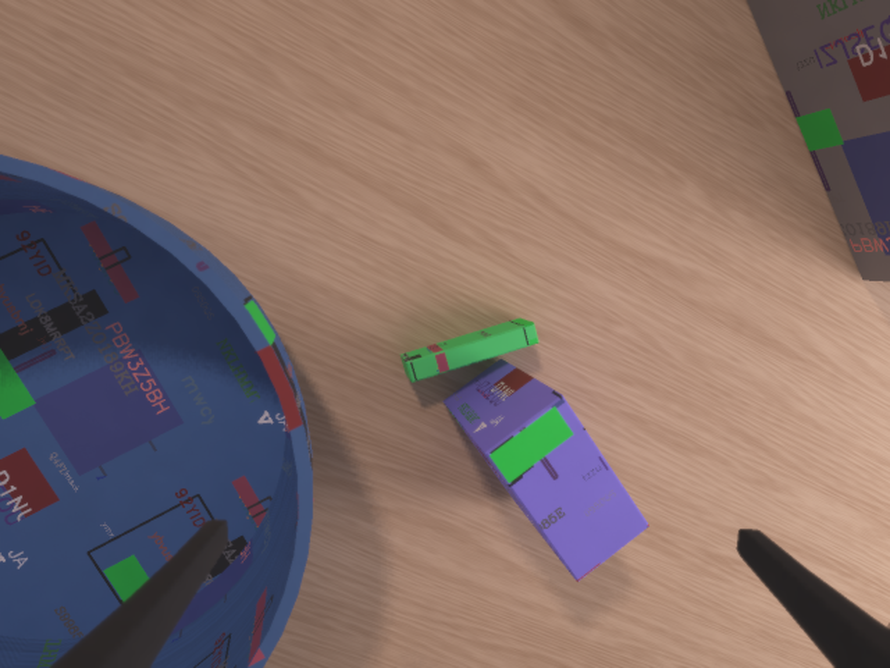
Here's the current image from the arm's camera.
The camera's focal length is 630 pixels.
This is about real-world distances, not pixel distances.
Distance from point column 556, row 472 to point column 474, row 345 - 3in
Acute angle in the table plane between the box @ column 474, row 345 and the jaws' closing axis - 17 degrees
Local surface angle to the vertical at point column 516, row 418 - 0 degrees
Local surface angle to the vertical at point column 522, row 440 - 90 degrees
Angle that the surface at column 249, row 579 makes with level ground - 82 degrees
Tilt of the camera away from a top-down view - 13 degrees
